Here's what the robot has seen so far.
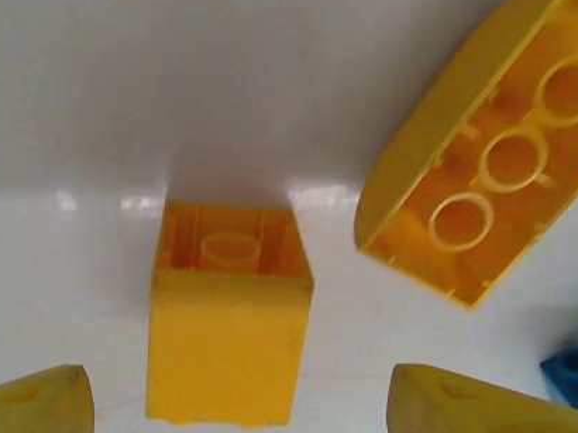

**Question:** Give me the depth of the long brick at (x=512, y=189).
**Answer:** 11.5 centimetres

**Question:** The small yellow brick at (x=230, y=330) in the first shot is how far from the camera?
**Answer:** 11.2 centimetres

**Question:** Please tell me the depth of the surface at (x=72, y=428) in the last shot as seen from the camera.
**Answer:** 8.3 centimetres

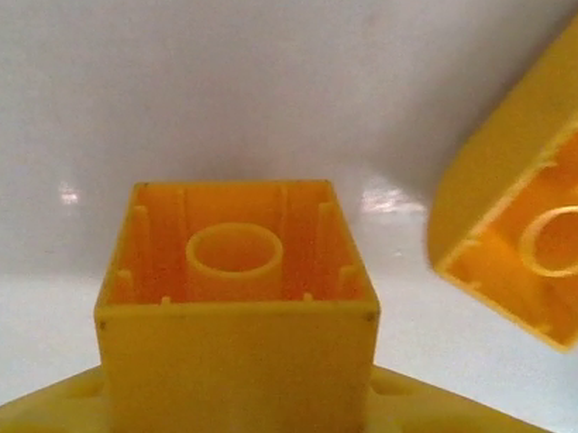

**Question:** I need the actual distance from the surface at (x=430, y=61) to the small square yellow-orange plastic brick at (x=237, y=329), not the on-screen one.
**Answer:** 6.3 centimetres

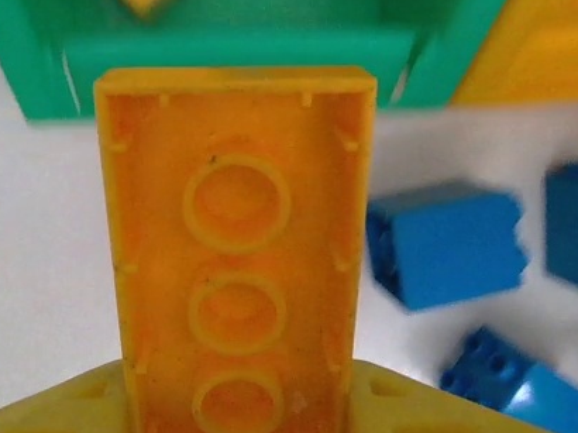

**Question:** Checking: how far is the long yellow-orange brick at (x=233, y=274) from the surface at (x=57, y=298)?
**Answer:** 14.0 centimetres

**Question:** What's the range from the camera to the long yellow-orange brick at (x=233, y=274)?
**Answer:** 6.8 centimetres

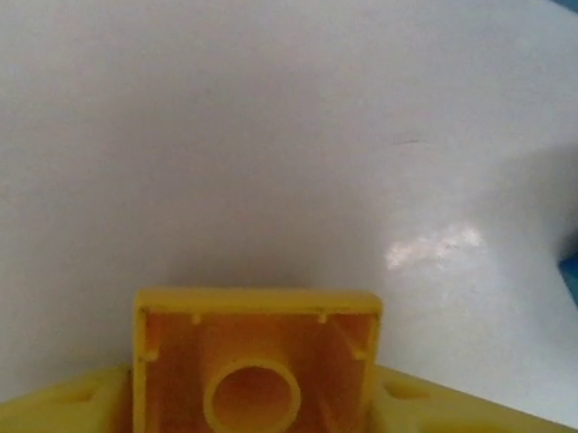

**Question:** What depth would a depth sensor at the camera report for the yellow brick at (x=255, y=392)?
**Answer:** 8.2 centimetres

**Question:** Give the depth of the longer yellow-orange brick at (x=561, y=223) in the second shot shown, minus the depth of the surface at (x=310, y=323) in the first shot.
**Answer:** -5.7 centimetres

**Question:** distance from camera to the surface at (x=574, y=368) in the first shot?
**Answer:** 16.0 centimetres

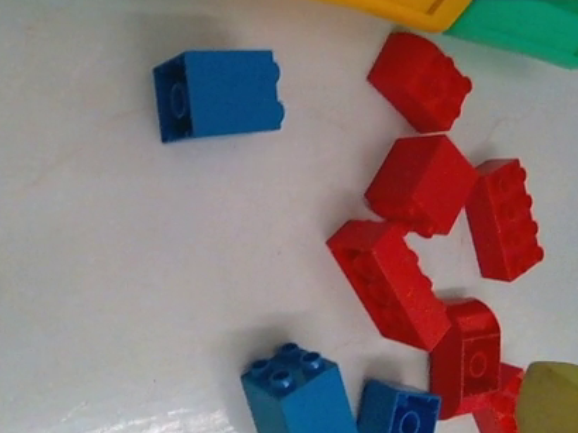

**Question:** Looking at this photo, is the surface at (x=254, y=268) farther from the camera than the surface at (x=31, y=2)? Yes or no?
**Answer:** Yes

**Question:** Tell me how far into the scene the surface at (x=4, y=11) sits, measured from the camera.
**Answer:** 18.5 centimetres

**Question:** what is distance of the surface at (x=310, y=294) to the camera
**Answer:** 26.9 centimetres

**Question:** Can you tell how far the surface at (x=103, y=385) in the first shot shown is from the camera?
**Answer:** 15.4 centimetres

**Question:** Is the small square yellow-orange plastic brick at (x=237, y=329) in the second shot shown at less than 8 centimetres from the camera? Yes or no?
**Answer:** Yes

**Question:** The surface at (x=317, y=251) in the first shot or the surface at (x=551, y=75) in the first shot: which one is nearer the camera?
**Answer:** The surface at (x=551, y=75) in the first shot

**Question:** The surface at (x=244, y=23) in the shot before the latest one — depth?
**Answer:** 8.1 centimetres

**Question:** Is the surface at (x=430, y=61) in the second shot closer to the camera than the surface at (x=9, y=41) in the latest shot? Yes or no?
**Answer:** Yes

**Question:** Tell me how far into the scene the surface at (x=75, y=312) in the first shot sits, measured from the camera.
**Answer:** 14.2 centimetres

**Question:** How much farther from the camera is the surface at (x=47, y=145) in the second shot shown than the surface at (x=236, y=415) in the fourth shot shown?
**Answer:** 2.1 centimetres

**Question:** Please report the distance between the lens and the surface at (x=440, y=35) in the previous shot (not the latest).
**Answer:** 8.7 centimetres

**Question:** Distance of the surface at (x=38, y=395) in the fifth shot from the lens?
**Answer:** 19.9 centimetres

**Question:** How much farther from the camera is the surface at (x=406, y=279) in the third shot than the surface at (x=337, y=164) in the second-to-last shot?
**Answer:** 8.3 centimetres

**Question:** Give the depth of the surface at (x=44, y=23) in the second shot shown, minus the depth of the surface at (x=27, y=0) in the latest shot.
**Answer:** -9.8 centimetres

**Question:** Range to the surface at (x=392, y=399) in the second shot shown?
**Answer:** 7.9 centimetres

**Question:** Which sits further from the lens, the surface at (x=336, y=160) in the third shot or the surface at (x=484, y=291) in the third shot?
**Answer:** The surface at (x=484, y=291) in the third shot

